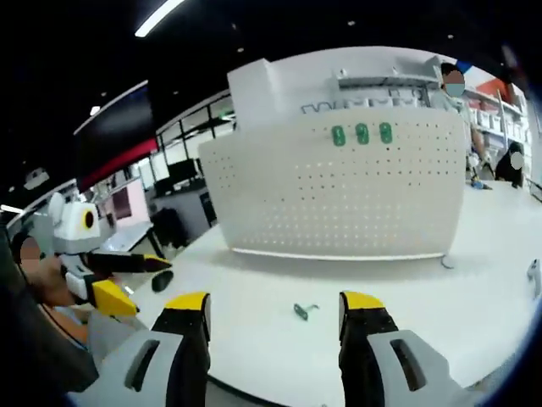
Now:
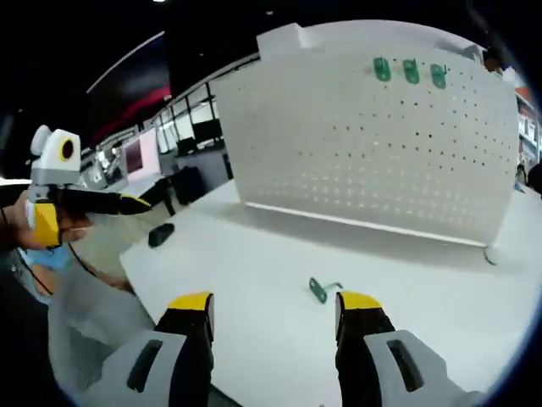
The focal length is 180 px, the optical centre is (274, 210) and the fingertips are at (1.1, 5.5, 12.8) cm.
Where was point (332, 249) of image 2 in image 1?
[310, 281]
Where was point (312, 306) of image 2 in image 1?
[297, 326]
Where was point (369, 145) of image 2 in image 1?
[333, 195]
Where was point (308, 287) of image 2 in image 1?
[293, 310]
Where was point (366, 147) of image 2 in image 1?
[330, 198]
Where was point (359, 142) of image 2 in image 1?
[324, 194]
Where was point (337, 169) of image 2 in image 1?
[308, 216]
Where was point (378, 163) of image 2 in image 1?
[343, 209]
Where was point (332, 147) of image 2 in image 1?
[302, 200]
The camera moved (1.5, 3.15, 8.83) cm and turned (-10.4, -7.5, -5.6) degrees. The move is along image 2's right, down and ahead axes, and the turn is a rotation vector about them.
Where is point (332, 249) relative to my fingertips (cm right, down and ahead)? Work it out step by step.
In image 1: (310, 281)
Lens distortion: small
Without the rotation = (310, 281) rotated by (10.4, 7.5, 5.6) degrees = (327, 251)
Shift in x = 327 − 332 = -5 px, too small to triangulate
Depth ≈ 31.5 cm
Right of the camera ≈ 10.7 cm
Down from the camera ≈ 7.2 cm
From the fingertips = (right, down, depth) − fingertips = (10.7, 7.2, 31.5) − (1.1, 5.5, 12.8) = (9.6, 1.7, 18.7) cm
Between the fingers? no
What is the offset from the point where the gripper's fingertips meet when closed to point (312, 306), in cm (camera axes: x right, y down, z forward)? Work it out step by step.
In image 1: (297, 326)
Lens distortion: too large to triangulate
Depth ≈ 22.3 cm
Right of the camera ≈ 5.3 cm
Down from the camera ≈ 13.5 cm
From the fingertips = (right, down, depth) − fingertips = (5.3, 13.5, 22.3) − (1.1, 5.5, 12.8) = (4.2, 8.0, 9.5) cm
Between the fingers? no
